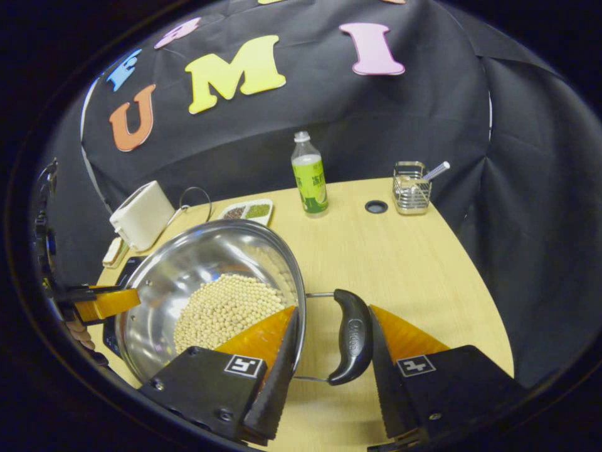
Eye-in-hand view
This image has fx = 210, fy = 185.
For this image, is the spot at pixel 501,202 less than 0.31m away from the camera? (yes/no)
no

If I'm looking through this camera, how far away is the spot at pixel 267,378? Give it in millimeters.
61mm

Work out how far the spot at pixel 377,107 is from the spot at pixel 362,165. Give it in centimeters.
24.4cm

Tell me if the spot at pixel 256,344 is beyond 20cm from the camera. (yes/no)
no

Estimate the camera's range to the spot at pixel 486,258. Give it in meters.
0.592m

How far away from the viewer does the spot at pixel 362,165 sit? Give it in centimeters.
66.1cm

